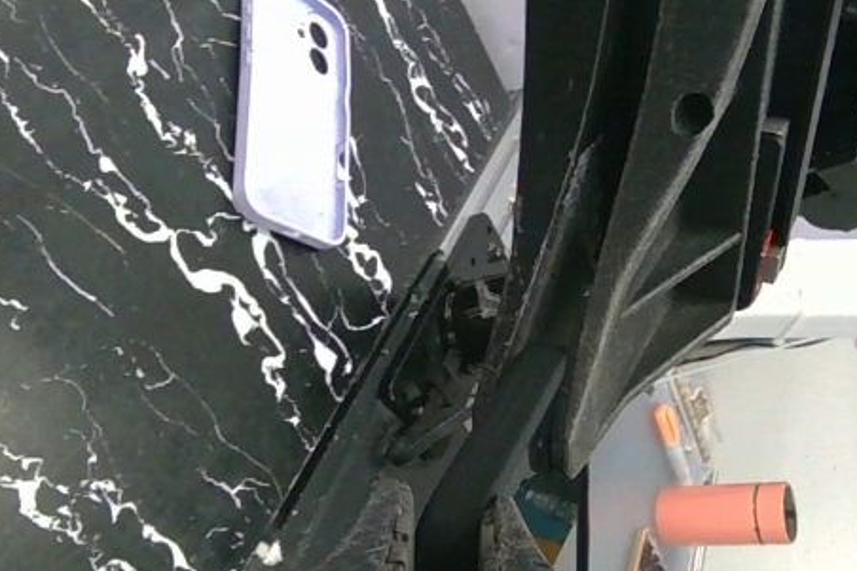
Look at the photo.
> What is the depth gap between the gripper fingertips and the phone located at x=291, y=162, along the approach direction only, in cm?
31.1
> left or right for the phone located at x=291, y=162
left
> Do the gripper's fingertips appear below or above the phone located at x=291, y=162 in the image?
below
